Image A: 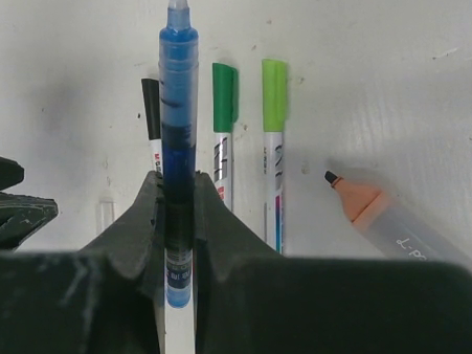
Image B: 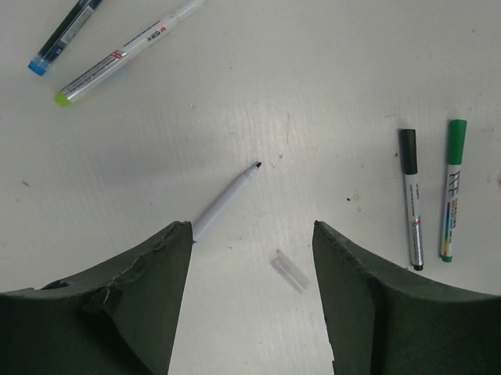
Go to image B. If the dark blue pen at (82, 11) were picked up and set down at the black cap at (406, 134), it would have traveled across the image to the right.
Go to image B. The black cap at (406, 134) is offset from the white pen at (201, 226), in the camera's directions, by 17.7 centimetres right, 7.8 centimetres up and 1.8 centimetres forward.
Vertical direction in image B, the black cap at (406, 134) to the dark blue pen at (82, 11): up.
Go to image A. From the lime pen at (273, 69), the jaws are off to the left as seen in the photo.
